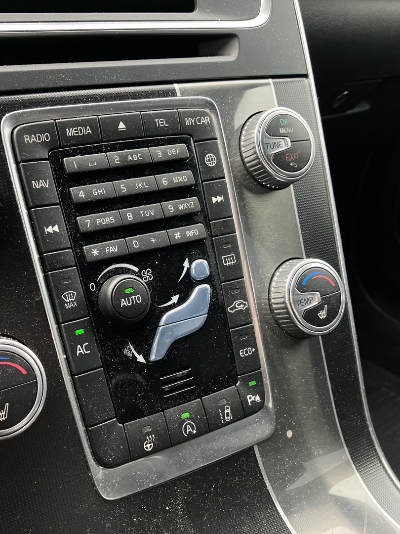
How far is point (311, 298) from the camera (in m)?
0.298
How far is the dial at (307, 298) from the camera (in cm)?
30.4
